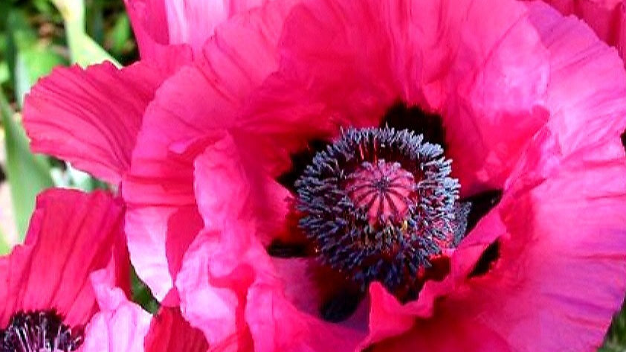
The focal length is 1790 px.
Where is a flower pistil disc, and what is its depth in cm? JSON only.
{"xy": [380, 204], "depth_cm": 44.9}
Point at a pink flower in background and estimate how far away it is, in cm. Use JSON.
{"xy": [123, 96], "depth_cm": 43.3}
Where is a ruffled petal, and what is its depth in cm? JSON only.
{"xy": [189, 135], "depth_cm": 40.6}
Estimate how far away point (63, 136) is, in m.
0.44
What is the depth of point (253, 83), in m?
0.42
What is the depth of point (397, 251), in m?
0.46
